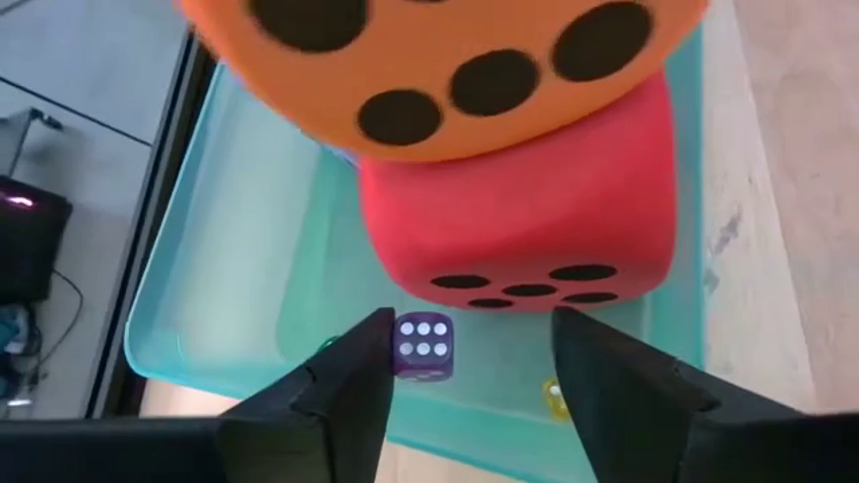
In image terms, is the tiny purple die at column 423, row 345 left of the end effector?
Yes
